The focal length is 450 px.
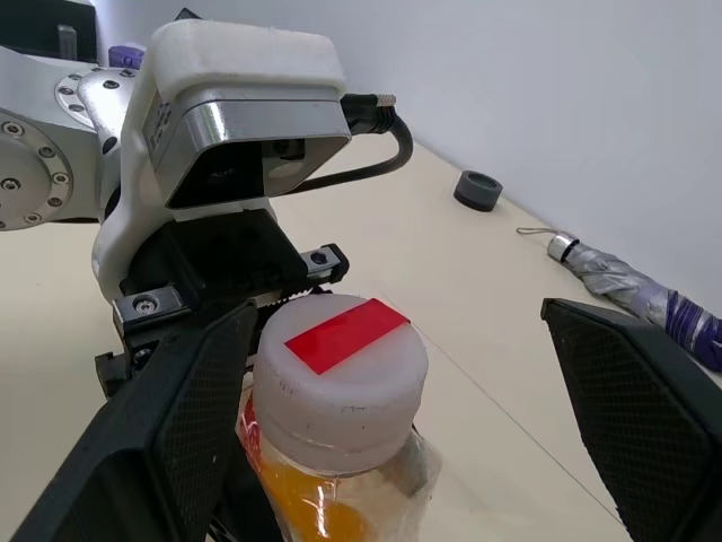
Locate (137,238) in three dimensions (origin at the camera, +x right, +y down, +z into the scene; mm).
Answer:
(-73, -11, 149)

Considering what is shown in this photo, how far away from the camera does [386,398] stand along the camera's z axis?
3.70 inches

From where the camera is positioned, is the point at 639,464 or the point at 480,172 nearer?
the point at 639,464

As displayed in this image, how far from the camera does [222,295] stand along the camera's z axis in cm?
13.3

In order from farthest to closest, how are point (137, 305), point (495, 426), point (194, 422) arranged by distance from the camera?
point (495, 426) > point (137, 305) > point (194, 422)

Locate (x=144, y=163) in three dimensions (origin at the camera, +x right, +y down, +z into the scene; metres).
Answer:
(-0.059, -0.030, 0.125)

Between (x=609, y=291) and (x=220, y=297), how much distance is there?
1.701ft

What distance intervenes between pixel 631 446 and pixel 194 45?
0.113m

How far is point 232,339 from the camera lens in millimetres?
85

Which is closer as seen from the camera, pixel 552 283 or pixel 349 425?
pixel 349 425

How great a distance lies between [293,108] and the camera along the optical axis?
4.17 inches

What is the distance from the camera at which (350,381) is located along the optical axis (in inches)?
3.73

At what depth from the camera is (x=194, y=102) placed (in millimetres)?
95

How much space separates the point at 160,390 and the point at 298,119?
0.069 metres

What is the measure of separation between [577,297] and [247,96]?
515mm

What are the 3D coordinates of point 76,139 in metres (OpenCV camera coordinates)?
(-0.110, -0.051, 0.173)

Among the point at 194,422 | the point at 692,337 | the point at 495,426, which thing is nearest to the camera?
the point at 194,422

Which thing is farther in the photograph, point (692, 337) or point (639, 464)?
point (692, 337)

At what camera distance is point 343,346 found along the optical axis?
4.04 inches

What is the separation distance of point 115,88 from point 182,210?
8.8cm

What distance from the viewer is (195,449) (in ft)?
0.219

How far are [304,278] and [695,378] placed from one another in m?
0.110

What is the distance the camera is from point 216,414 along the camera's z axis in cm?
7.5
